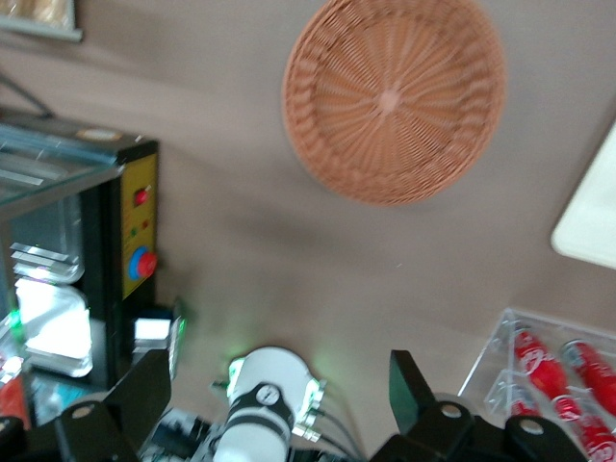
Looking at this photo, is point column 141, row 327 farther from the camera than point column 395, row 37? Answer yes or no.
yes
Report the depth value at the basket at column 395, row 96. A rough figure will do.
54 centimeters
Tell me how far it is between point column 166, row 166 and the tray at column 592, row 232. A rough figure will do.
70 centimeters
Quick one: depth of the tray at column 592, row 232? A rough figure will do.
58 centimeters
